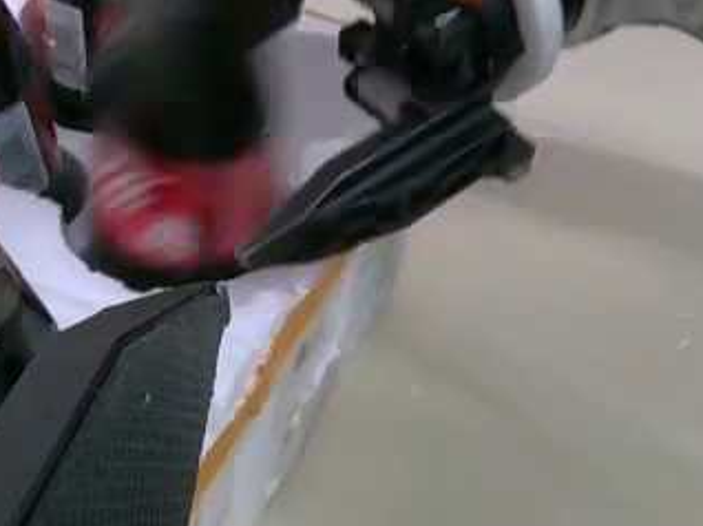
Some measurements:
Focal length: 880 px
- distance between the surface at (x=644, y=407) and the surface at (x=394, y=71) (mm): 178
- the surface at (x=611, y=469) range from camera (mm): 317
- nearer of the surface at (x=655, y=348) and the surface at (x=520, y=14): surface at (x=520, y=14)
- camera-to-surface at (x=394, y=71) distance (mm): 249
